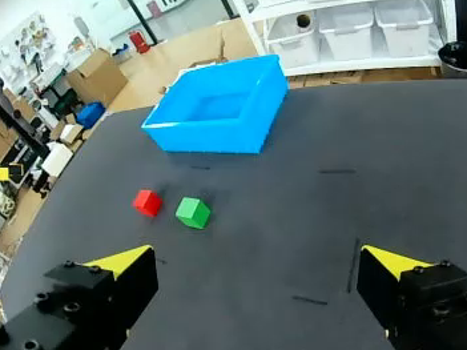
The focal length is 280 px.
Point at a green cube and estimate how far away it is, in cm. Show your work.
Pixel: (192, 213)
Endpoints: (180, 205), (208, 220)
Size in the image = √((208 - 180)² + (220 - 205)²) = 32 px
Real size ≈ 4.3 cm
Distance = focal length · real size / size in the image = 280 · 4.3 / 32 = 37.6 cm
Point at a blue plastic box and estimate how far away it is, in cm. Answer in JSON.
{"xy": [221, 107], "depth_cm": 54.6}
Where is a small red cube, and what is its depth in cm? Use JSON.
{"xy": [147, 201], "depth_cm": 40.2}
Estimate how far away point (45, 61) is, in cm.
329.5
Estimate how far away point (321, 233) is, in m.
0.29
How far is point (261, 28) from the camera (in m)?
1.70
